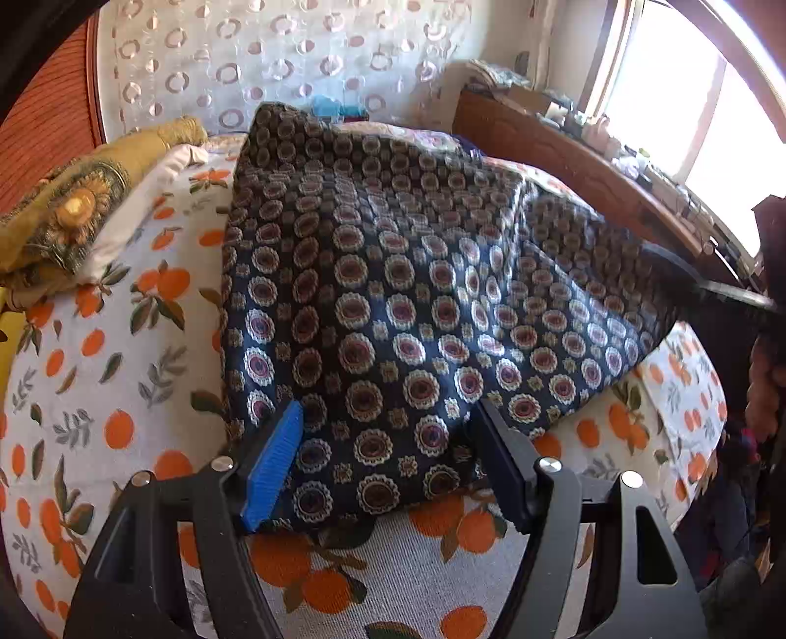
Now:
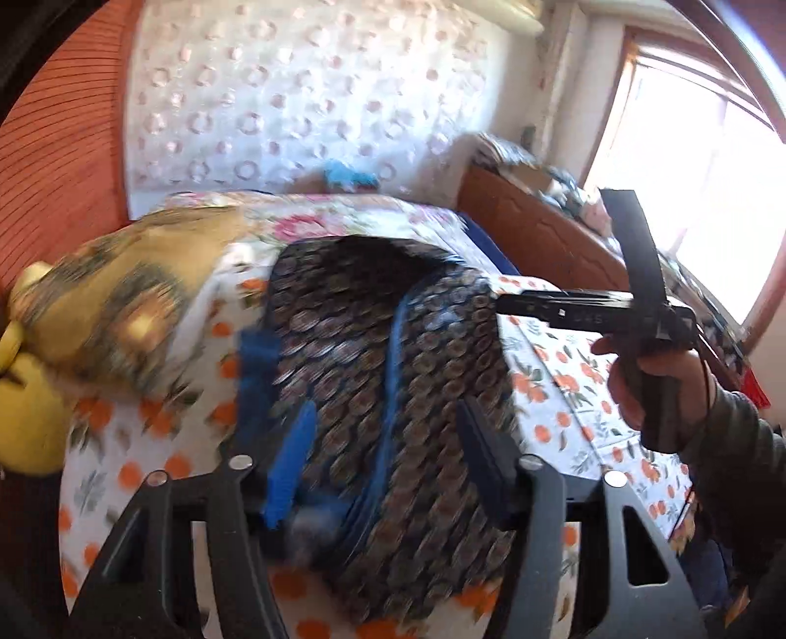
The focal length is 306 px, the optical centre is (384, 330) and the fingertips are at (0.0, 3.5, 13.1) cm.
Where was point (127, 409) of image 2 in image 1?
[65, 299]
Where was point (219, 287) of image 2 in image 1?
[172, 182]
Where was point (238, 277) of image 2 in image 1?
[192, 172]
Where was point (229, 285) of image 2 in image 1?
[183, 180]
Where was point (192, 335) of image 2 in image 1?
[136, 220]
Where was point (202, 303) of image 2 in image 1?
[149, 192]
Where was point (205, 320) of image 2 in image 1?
[149, 210]
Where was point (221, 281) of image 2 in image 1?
[174, 176]
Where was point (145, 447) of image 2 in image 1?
[73, 327]
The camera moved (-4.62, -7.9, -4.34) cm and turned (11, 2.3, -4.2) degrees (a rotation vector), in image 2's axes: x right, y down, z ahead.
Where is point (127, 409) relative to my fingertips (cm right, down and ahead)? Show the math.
Same point in image 1: (65, 299)
Lens distortion: too large to triangulate
Estimated depth ≈ 17.4 cm
Right of the camera ≈ -20.6 cm
Down from the camera ≈ 6.4 cm
Offset = (right, down, depth) - fingertips = (-20.6, 6.4, 17.4) - (0.0, 3.5, 13.1) = (-20.6, 2.9, 4.3) cm
If I closed now, would that point be between the fingertips? no
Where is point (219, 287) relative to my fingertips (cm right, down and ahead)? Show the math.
Same point in image 1: (172, 182)
Lens distortion: too large to triangulate
Estimated depth ≈ 28.9 cm
Right of the camera ≈ -17.5 cm
Down from the camera ≈ -4.5 cm
Offset = (right, down, depth) - fingertips = (-17.5, -4.5, 28.9) - (0.0, 3.5, 13.1) = (-17.5, -8.0, 15.8) cm
If I closed now, would that point be between the fingertips? no
